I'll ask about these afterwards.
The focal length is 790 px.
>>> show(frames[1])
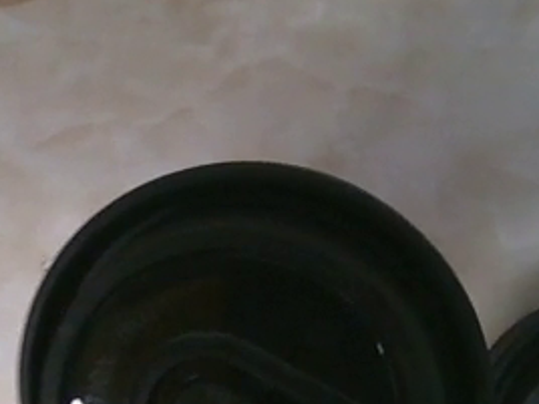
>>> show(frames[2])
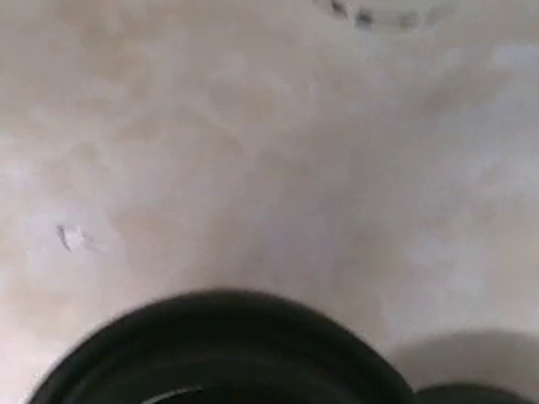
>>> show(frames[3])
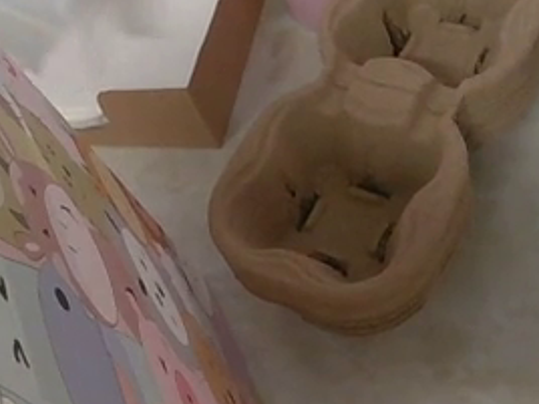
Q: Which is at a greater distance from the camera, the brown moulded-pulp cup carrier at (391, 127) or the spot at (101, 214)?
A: The brown moulded-pulp cup carrier at (391, 127)
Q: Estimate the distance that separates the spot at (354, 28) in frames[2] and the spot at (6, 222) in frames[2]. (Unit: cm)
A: Around 12.9 cm
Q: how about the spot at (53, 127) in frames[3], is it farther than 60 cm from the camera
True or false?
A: False
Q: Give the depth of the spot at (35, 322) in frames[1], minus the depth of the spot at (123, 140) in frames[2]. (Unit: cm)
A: -11.6 cm
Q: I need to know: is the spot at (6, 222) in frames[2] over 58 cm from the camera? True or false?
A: False
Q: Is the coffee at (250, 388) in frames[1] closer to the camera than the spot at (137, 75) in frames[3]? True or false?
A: True
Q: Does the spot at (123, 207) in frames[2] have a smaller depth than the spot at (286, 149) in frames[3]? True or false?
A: True
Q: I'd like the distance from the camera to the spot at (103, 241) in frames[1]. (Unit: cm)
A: Around 14.2 cm
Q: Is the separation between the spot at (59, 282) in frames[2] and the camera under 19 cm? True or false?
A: False
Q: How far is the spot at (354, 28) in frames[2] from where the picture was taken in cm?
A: Around 26.3 cm
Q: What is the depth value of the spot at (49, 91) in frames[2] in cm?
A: Around 25.9 cm
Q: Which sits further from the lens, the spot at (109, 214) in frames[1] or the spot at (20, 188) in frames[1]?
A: The spot at (20, 188) in frames[1]
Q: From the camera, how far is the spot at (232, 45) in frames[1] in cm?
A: Around 27.4 cm
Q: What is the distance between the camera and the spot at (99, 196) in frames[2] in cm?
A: Around 25.7 cm
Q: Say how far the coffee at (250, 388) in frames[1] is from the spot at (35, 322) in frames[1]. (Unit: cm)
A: Around 4.2 cm
